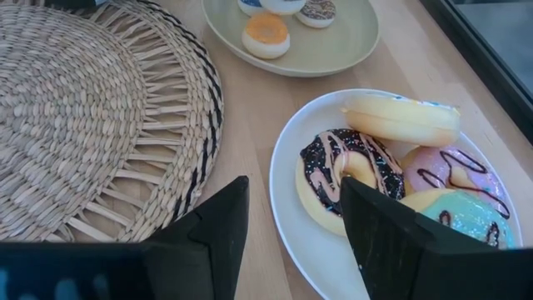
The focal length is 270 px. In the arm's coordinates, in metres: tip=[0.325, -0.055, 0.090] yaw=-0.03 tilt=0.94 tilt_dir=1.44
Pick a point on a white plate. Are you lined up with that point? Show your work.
White plate: pixel (287, 200)
Spot straight below the gripper: (259, 249)
Gap right in the image ≈ 0.018 m
Gap up in the image ≈ 0.033 m
Image right, in the arm's axes = (cos(yaw), sin(yaw)) = (cos(-0.03), sin(-0.03)) = (1.000, -0.030)
Image up, in the arm's axes = (-sin(yaw), cos(yaw)) = (0.030, 1.000)
Move = gap right × image right + gap up × image up = 0.018 × (1.000, -0.030) + 0.033 × (0.030, 1.000) = (0.019, 0.032) m
Goal = tip + move = (0.325, -0.055) + (0.019, 0.032) = (0.344, -0.023) m
Distance to move = √(0.019² + 0.032²) = 0.037 m
Lined up (within 0.02 m)? 0.037 ≥ 0.02, so no
